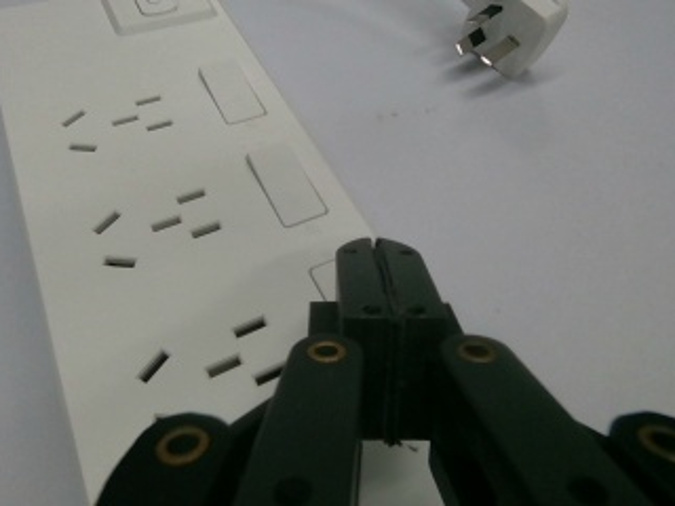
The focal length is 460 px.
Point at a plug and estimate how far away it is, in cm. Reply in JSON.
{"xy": [511, 26], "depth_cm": 19.1}
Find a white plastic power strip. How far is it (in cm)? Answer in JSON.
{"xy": [190, 216], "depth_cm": 12.6}
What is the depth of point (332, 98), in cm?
19.3
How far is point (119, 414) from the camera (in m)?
0.097
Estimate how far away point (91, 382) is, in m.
0.100
